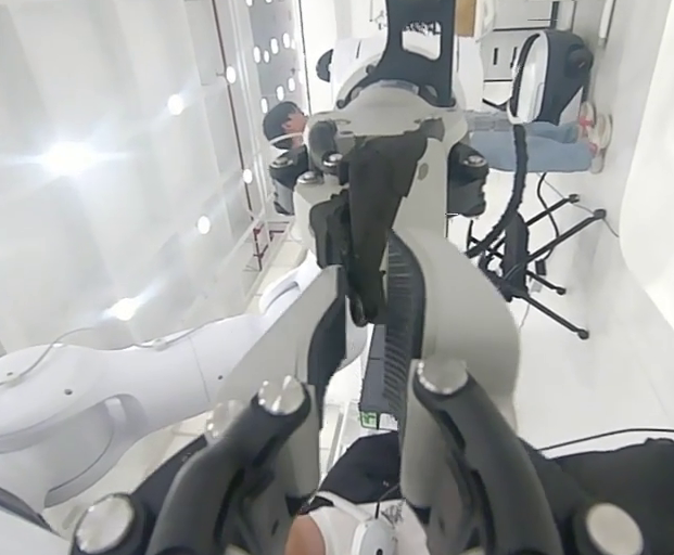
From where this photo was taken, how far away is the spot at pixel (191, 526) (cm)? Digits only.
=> 6.7
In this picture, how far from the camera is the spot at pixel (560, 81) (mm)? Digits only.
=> 2517
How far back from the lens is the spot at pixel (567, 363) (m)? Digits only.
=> 2.862
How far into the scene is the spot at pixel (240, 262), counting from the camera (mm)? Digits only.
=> 6696
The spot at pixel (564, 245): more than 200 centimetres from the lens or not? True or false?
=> True.
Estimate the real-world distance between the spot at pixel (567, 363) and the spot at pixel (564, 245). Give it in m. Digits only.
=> 0.744
